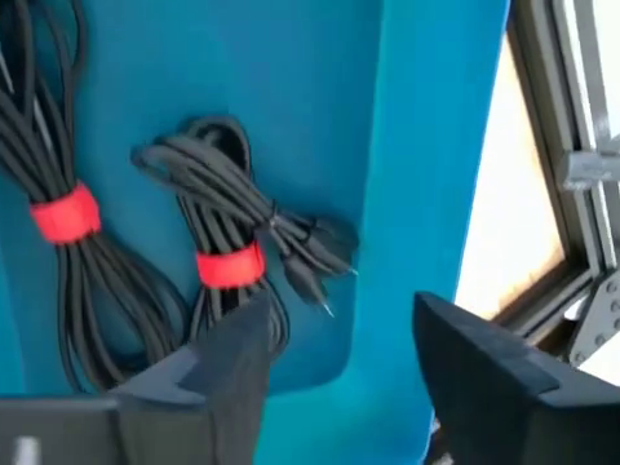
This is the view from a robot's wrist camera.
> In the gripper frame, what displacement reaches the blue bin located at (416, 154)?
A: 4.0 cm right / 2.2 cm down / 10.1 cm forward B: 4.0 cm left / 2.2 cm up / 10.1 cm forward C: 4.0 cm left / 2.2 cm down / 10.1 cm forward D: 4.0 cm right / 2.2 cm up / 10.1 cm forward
D
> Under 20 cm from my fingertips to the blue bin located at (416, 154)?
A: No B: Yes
B
